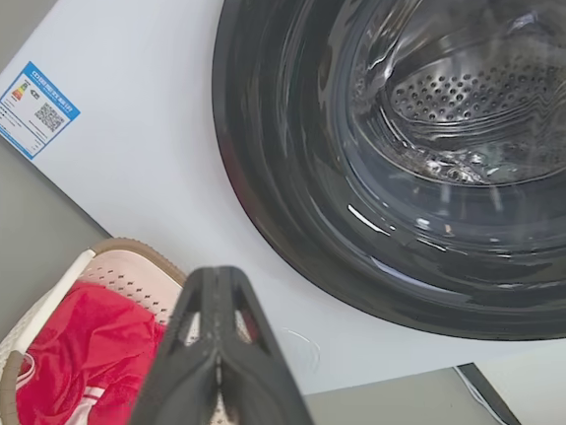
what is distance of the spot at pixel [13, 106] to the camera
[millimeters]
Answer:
Approx. 530 millimeters.
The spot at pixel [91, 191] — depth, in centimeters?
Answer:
Approx. 57.0 centimeters.
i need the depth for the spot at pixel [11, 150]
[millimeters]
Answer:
Approx. 576 millimeters.
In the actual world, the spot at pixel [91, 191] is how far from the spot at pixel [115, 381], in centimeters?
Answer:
Approx. 23.4 centimeters.
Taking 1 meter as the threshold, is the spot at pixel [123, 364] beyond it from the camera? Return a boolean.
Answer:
False
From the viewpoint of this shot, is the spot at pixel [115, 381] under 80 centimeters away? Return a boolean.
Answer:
True
